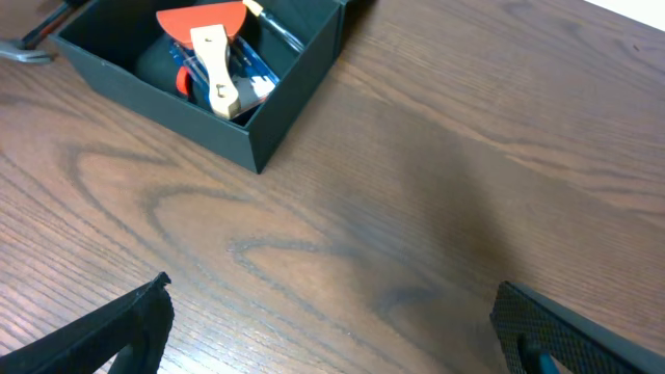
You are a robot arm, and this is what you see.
What's the left-right and up-down distance between where the gripper is pointing and the orange blade?
(1) right: 156 millimeters, up: 83 millimeters (2) left: 156 millimeters, up: 83 millimeters (3) left: 156 millimeters, down: 83 millimeters (4) right: 156 millimeters, down: 83 millimeters
=> 2
to reach the scraper handle at pixel 209,35 the gripper should move how much each direction in its frame
(1) left: 122 millimeters, down: 68 millimeters, forward: 294 millimeters (2) right: 122 millimeters, up: 68 millimeters, forward: 294 millimeters (3) left: 122 millimeters, up: 68 millimeters, forward: 294 millimeters (4) right: 122 millimeters, down: 68 millimeters, forward: 294 millimeters
=> 3
How far forward, along the gripper's axis, is the orange blade from the tips of the jaws?
(1) 478 millimeters (2) 310 millimeters (3) 737 millimeters (4) 1136 millimeters
=> 2
